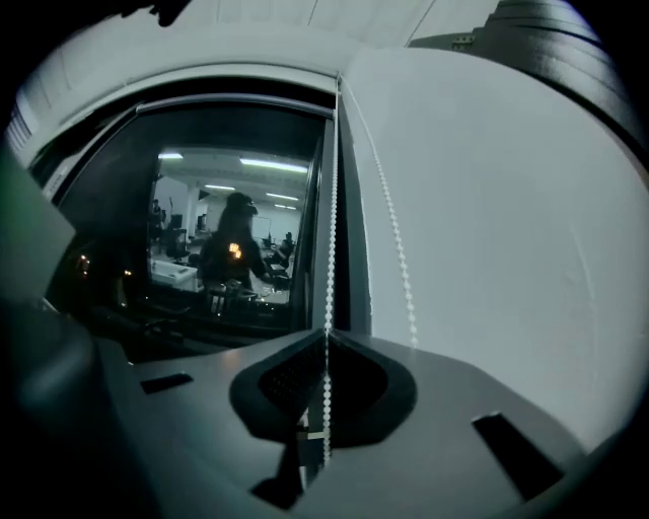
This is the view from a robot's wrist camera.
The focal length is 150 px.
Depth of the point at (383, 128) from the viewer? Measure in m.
The point at (383, 128) appears at a camera distance of 0.212 meters.
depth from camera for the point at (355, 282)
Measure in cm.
The z-distance from the camera to the point at (355, 282) is 19.6 centimeters.
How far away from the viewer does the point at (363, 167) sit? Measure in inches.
The point at (363, 167) lies at roughly 10.6 inches from the camera.
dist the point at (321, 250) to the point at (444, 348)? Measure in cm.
The point at (321, 250) and the point at (444, 348) are 18.6 centimeters apart.
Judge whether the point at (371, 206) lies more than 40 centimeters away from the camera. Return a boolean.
False
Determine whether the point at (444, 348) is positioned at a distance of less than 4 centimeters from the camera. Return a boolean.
False
